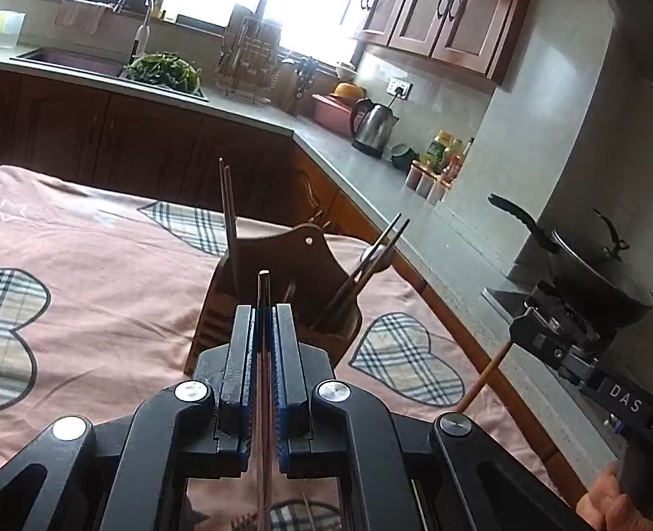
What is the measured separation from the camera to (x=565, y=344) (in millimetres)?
209

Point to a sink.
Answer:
[73, 57]

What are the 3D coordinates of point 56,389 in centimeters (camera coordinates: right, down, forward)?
(-24.3, 12.5, 29.3)

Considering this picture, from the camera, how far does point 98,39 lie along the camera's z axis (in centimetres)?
137.8

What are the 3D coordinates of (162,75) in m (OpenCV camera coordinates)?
(-0.642, -0.757, 1.348)

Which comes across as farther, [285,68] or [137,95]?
[285,68]

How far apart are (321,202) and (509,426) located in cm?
91.2

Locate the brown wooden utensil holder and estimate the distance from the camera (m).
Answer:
(278,257), 0.404 m

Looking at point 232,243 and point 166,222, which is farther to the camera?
point 166,222

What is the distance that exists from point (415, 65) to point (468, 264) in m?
1.224

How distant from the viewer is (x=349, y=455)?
6.8 centimetres

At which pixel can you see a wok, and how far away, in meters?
(591,262), 0.683 meters

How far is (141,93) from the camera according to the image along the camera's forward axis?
1.180 m

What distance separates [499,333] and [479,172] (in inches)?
23.90

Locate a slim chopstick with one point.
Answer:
(262, 435)

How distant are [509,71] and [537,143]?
26.8cm

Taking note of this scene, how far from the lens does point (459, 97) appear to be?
1.495m

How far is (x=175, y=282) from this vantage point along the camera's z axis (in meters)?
0.511

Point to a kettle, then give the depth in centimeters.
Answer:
(374, 125), 164.2 centimeters

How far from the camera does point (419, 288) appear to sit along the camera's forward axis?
871 millimetres

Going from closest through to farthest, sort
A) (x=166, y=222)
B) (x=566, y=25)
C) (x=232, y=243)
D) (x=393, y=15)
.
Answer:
1. (x=232, y=243)
2. (x=166, y=222)
3. (x=566, y=25)
4. (x=393, y=15)

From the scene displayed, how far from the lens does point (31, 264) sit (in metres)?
0.393
